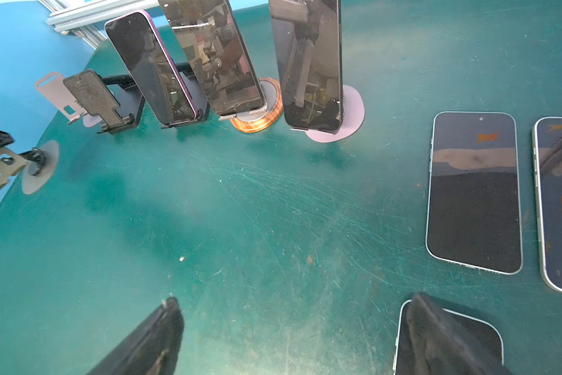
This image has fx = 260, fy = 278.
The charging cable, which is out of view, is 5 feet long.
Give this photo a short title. Gripper over a green work surface
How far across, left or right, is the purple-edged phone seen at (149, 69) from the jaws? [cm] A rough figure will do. 19 left
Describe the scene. A scuffed green work surface holds several smartphones with dark screens. Some are propped on stands along the far side, while others lie flat on the right. Two dark gripper fingers reach in from the bottom edge.
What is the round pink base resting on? The green surface
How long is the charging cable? The charging cable is 5 feet long.
